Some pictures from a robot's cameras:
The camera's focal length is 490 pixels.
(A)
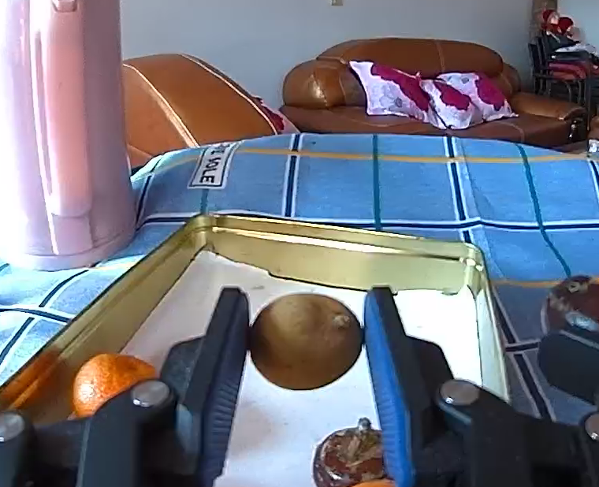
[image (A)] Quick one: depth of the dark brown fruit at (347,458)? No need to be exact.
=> 18 cm
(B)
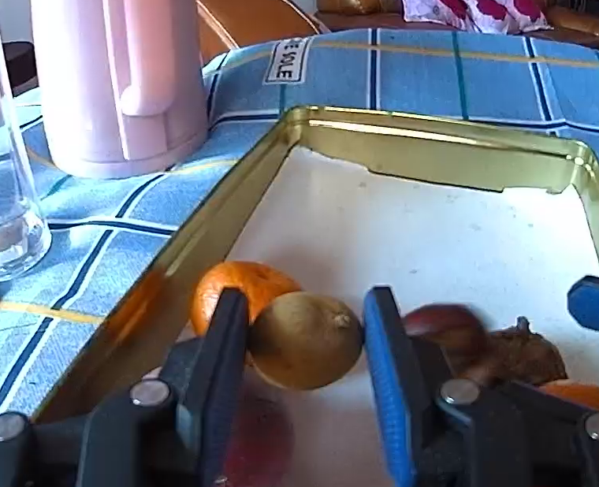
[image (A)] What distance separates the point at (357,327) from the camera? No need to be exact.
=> 12 cm
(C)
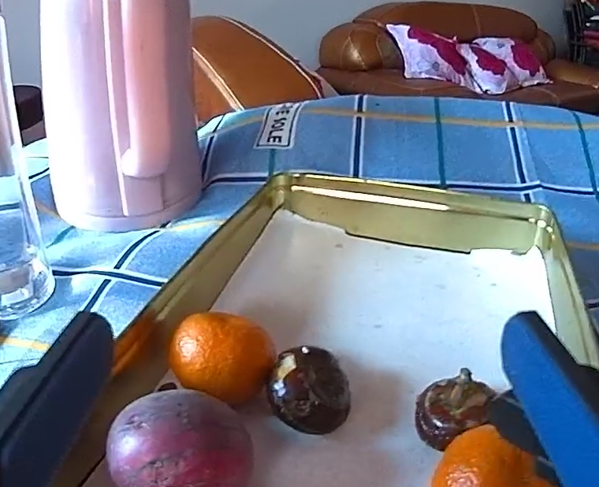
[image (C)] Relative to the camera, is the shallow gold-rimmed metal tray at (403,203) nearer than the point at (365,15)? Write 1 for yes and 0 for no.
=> 1
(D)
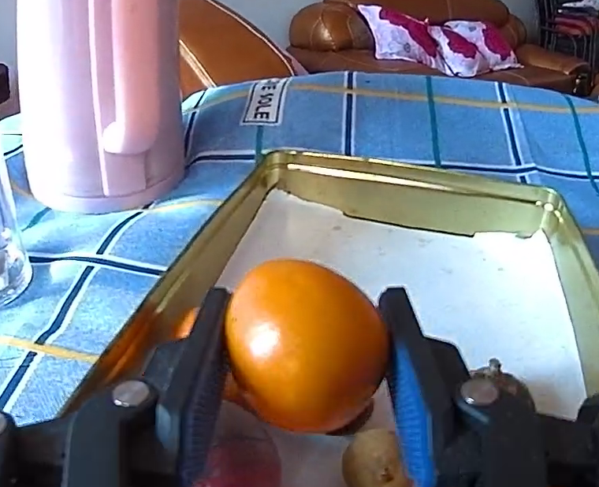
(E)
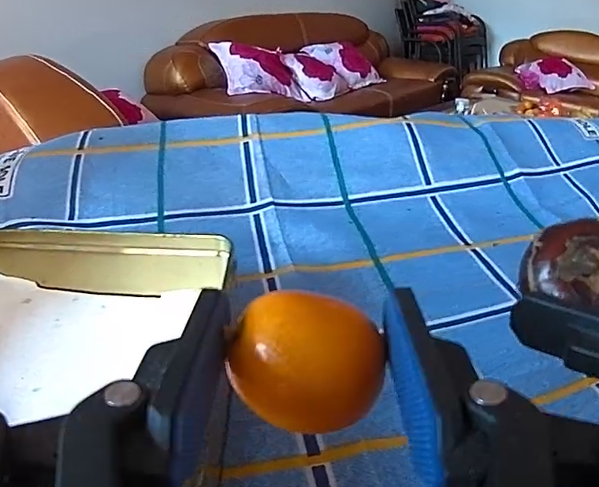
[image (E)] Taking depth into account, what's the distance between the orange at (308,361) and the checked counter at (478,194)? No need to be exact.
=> 35 cm
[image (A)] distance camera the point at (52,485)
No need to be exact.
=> 7 cm
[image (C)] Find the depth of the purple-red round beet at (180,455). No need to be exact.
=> 14 cm
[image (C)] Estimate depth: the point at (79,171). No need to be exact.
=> 35 cm
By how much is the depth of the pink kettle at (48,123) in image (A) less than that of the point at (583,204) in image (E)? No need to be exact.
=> 13 cm
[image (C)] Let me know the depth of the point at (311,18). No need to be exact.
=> 256 cm
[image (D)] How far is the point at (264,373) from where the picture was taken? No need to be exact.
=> 9 cm
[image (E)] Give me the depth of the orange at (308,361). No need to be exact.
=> 10 cm
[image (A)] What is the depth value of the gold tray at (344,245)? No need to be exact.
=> 32 cm
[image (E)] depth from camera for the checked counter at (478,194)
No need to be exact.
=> 41 cm
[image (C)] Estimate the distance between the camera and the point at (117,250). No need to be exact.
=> 33 cm
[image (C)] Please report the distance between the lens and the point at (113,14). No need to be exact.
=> 27 cm
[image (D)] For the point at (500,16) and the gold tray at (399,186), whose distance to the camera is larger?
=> the point at (500,16)
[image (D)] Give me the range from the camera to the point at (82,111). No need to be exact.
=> 29 cm
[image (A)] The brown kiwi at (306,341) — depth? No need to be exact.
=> 11 cm
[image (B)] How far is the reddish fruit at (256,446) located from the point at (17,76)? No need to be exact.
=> 180 cm
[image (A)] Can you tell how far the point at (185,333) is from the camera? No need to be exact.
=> 28 cm
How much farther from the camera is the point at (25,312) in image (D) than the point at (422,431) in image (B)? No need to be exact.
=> 16 cm
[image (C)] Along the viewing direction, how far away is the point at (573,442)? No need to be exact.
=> 7 cm
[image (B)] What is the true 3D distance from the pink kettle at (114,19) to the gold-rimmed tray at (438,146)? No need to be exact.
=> 22 cm
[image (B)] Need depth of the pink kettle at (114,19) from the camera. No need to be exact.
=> 25 cm
